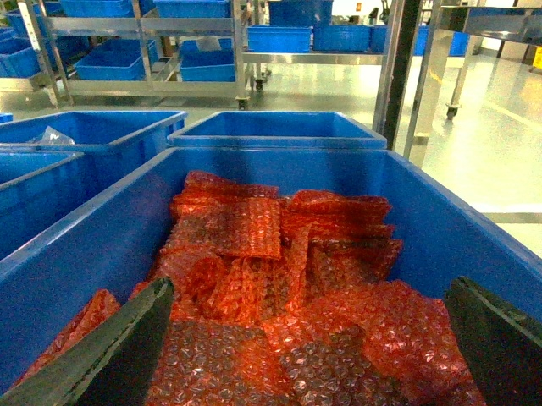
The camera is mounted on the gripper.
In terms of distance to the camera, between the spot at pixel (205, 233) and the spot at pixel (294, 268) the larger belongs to the spot at pixel (205, 233).
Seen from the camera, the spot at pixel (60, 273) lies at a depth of 244 mm.
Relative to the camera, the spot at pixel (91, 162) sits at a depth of 532 mm.
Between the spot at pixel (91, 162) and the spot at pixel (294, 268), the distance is 381 mm.
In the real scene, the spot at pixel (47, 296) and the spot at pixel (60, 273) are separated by 19 mm, point to point.
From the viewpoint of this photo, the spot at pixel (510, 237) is 253 mm away.
